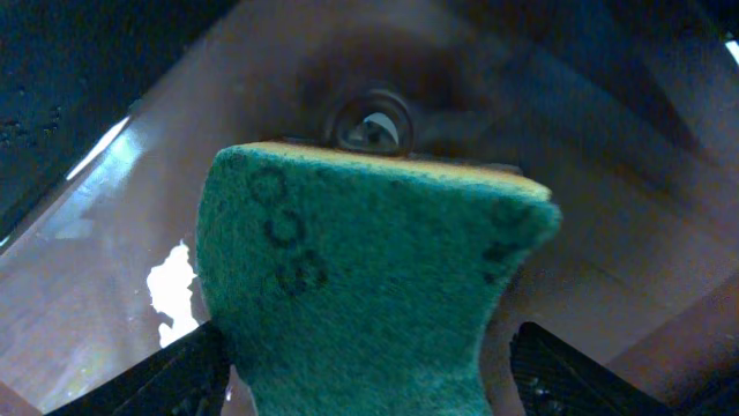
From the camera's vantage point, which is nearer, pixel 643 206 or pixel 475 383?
pixel 475 383

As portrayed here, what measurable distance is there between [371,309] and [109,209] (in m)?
0.080

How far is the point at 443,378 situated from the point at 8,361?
0.131 metres

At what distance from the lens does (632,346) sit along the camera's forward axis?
0.374 ft

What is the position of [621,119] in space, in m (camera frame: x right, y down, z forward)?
(0.066, -0.024, 0.099)

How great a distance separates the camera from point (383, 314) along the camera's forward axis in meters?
0.078

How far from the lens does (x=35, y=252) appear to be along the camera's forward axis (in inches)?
4.18

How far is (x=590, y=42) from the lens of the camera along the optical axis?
3.71 inches

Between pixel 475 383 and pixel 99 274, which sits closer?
pixel 475 383

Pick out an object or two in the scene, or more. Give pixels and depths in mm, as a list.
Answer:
- green sponge (370, 231): 74 mm

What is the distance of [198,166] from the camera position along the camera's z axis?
0.333 ft

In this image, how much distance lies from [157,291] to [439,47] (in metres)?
0.104

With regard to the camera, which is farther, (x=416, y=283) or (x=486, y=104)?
(x=486, y=104)

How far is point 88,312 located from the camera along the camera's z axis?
0.111 metres

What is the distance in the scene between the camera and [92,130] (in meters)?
0.095

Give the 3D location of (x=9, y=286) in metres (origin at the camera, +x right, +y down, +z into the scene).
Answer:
(-0.106, 0.022, 0.108)

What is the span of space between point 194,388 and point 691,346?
0.140m

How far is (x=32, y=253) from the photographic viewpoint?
0.106 metres
